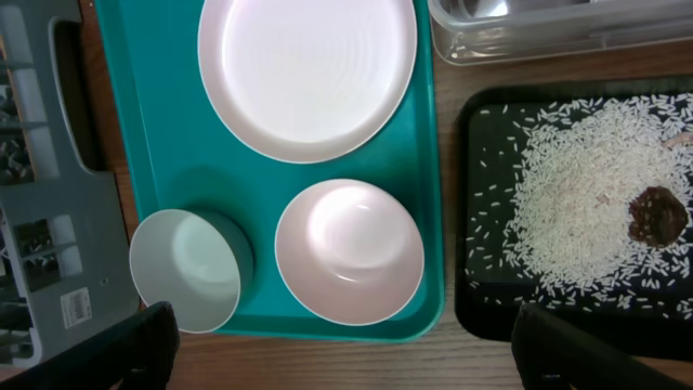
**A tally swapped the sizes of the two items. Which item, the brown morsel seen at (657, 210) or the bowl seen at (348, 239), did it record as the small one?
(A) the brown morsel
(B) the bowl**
B

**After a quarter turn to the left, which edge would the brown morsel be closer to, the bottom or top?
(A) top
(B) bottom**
A

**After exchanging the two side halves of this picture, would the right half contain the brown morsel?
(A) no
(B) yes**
A

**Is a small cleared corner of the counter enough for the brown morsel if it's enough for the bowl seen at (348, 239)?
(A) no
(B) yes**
B

